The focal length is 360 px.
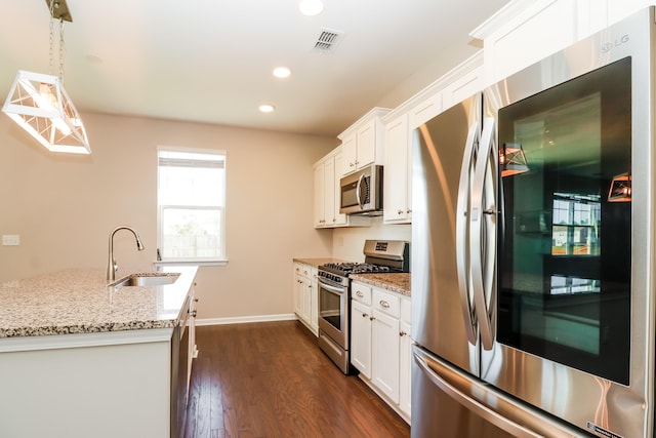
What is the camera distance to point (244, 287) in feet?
16.0

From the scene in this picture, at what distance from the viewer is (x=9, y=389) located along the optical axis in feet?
4.10

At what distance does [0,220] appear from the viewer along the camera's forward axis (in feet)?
13.5

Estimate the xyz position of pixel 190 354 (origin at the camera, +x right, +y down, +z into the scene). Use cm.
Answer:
(-109, 107, 283)

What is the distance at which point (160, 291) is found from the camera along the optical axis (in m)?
1.99

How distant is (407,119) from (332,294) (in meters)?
1.70

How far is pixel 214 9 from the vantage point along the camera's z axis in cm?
232

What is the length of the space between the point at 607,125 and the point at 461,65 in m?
1.36

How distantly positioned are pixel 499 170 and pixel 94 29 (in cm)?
287

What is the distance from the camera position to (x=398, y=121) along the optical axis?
2922 mm

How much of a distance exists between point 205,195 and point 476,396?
426 centimetres

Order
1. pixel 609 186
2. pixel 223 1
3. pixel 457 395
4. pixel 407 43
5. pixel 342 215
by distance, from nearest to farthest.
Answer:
pixel 609 186 → pixel 457 395 → pixel 223 1 → pixel 407 43 → pixel 342 215

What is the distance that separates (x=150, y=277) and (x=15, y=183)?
2631mm

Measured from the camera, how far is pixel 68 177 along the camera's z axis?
431 cm

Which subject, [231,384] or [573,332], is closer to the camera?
[573,332]

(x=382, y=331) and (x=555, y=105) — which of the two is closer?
(x=555, y=105)

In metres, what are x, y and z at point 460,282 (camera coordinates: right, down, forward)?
(0.50, 0.24, 1.36)

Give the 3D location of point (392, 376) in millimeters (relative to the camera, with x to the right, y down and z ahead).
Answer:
(424, 1044, 2363)

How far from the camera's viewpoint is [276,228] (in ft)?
16.6

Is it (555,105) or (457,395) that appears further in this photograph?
(457,395)

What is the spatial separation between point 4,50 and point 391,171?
3297mm

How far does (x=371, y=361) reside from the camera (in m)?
2.66

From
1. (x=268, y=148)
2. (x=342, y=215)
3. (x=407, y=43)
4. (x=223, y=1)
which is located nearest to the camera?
(x=223, y=1)
